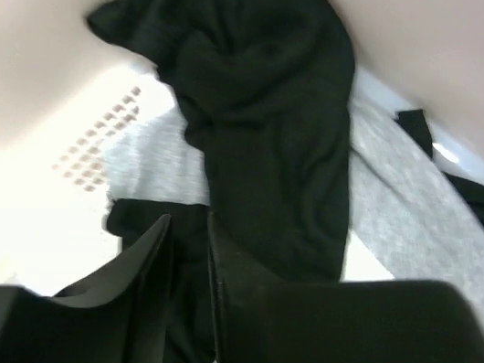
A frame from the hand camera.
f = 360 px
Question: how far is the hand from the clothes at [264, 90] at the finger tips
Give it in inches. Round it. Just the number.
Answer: 4

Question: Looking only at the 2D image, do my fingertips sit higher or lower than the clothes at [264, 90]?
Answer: lower

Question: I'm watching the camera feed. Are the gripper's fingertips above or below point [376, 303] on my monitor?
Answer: above

